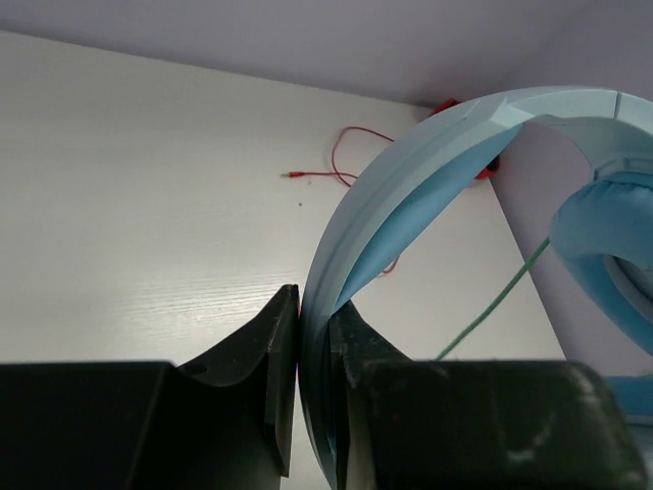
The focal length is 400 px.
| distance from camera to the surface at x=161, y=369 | 4 cm |
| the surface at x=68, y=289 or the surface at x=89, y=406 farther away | the surface at x=68, y=289 |
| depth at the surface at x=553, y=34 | 73 cm |
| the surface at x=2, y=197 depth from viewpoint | 39 cm |
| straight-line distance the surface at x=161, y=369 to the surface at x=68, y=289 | 43 cm |
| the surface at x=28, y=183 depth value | 41 cm |
